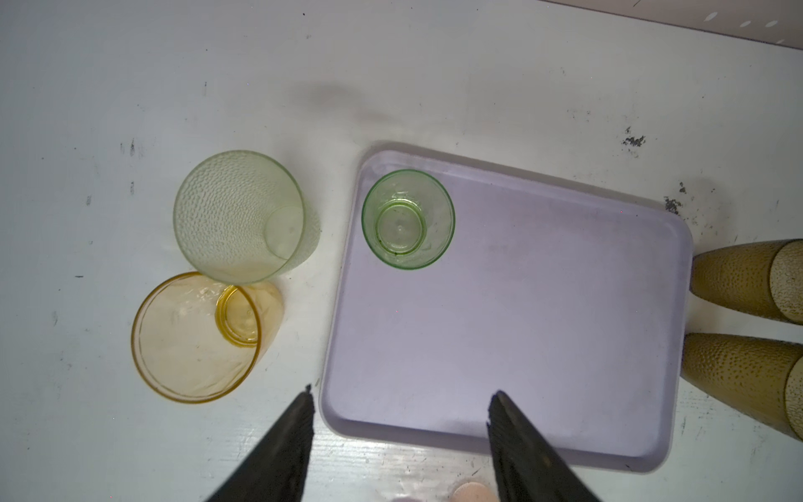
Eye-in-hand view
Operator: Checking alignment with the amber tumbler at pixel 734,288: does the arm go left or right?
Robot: right
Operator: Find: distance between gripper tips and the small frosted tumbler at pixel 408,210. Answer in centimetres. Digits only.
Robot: 22
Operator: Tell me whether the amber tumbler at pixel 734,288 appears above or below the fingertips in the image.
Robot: above
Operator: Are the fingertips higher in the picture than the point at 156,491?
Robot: yes
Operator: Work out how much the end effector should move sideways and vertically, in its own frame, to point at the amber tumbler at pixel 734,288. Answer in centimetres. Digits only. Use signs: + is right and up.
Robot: [33, -7]
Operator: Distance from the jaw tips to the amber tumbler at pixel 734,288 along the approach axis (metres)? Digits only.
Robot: 0.16
